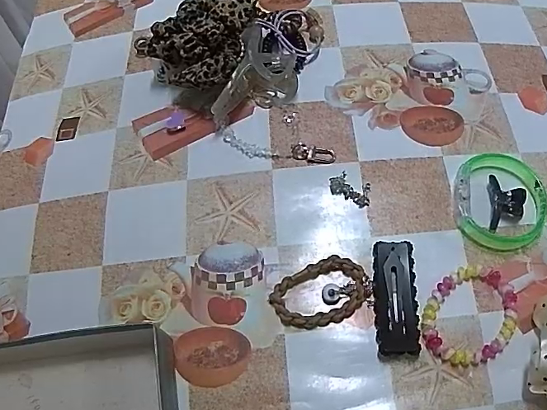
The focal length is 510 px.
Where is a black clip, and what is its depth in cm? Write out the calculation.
Position in the image: (394, 270)
Edge pixels: (391, 242), (399, 354)
Apparent span = sqrt((399 - 391)^2 + (354 - 242)^2) = 112 px
Actual span ≈ 7.8 cm
Distance from the camera = focal length * actual span / apparent span = 510 * 7.8 / 112 = 35.5 cm
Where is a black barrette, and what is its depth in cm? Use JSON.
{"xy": [505, 203], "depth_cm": 35.1}
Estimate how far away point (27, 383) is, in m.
0.325
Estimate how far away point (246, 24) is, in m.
0.396
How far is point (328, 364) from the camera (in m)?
0.330
